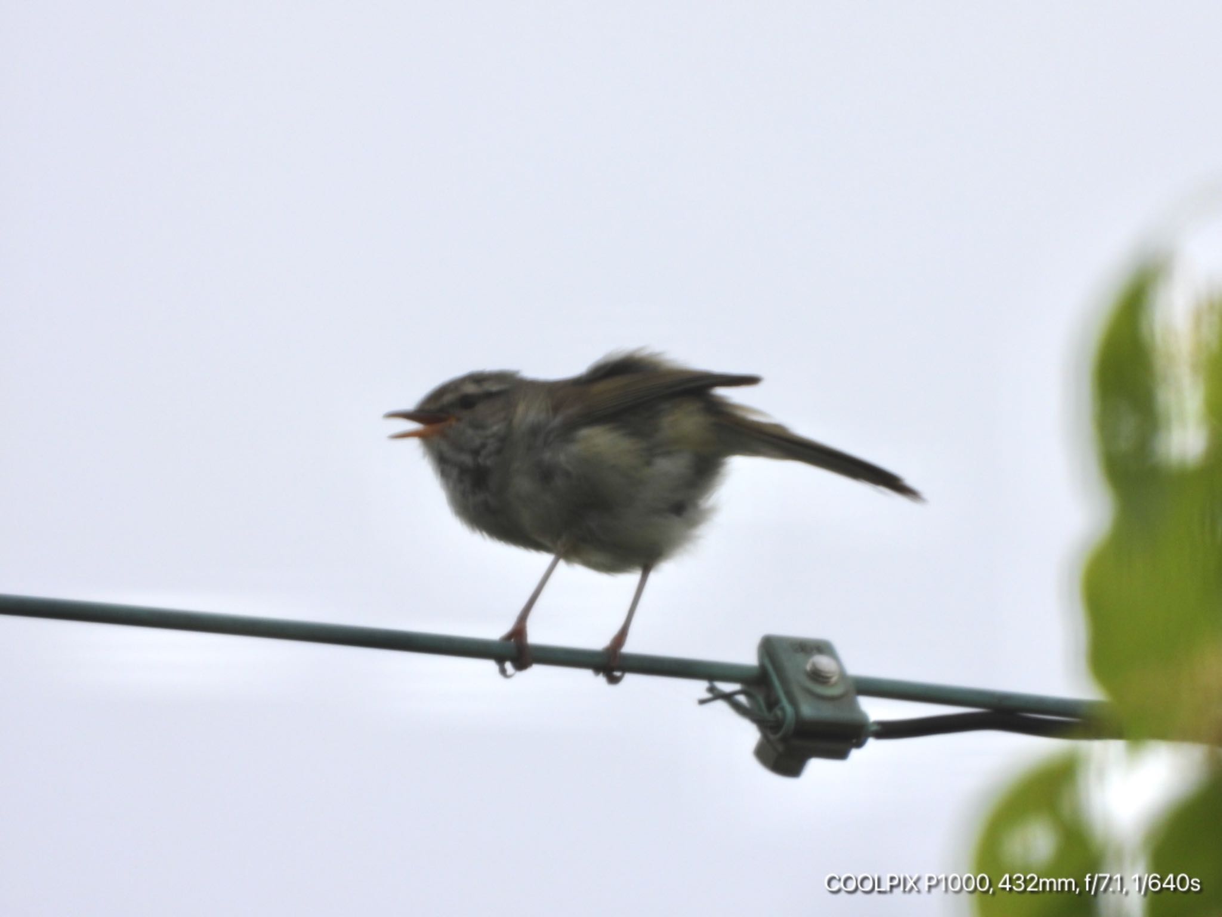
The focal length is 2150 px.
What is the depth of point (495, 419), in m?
0.659
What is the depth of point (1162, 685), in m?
0.291
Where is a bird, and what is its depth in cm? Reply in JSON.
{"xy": [601, 464], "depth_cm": 62.8}
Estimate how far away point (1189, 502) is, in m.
0.292
